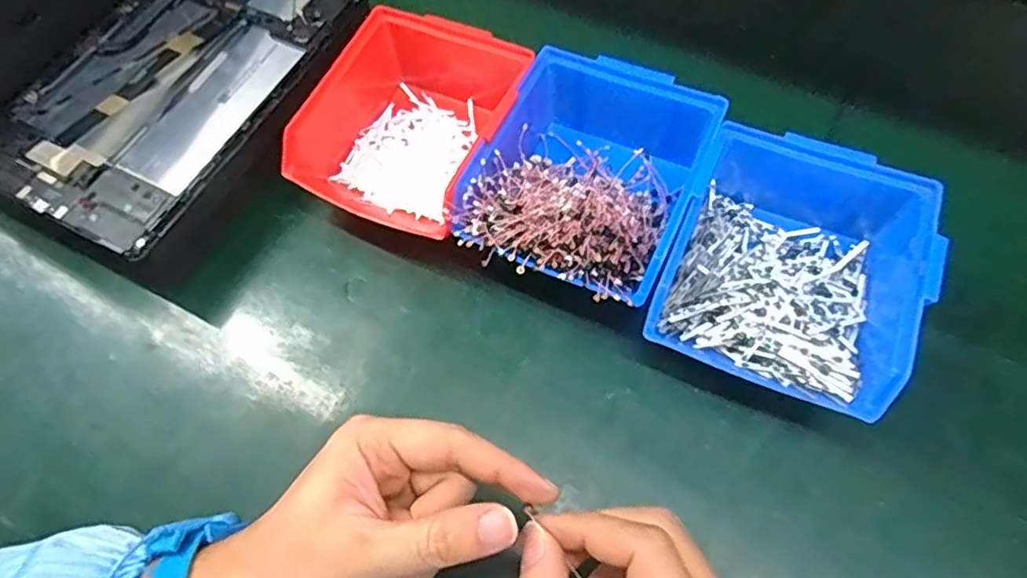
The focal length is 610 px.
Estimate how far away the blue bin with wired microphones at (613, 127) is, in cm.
37.1
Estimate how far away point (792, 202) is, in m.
0.308
